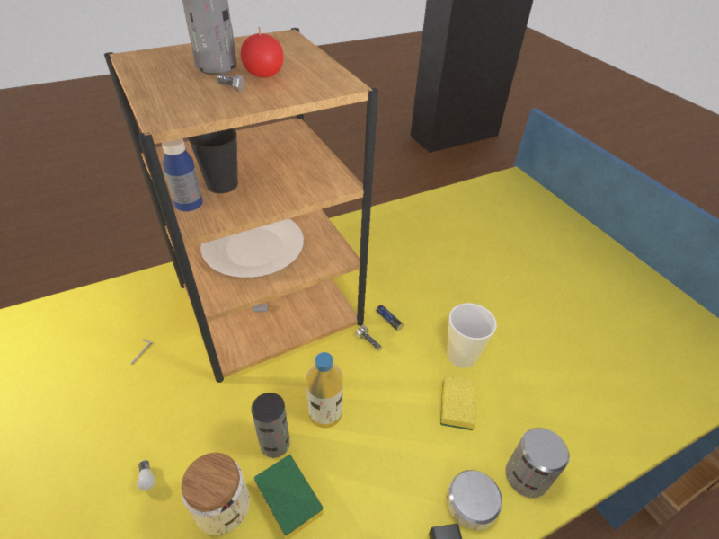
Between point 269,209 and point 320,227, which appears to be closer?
point 269,209

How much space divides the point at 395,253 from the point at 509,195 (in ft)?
1.492

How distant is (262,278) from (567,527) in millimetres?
1471

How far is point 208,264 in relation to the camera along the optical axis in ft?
2.887

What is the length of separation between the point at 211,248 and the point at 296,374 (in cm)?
30.0

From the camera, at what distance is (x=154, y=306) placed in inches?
41.95

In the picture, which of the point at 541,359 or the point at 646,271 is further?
the point at 646,271

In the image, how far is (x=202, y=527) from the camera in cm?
71.7

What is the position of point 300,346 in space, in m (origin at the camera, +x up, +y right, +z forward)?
(-0.162, -0.124, 0.998)

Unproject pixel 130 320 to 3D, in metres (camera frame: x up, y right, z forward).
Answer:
(-0.111, -0.501, 1.036)

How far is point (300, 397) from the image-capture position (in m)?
0.914

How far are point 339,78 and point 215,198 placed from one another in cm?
27.3

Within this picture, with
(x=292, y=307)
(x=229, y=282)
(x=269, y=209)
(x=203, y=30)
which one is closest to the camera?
(x=203, y=30)

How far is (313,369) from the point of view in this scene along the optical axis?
0.794 metres

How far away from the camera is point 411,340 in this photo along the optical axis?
1023mm

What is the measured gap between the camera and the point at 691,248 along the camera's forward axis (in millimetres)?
1108

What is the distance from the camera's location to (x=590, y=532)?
64.31 inches
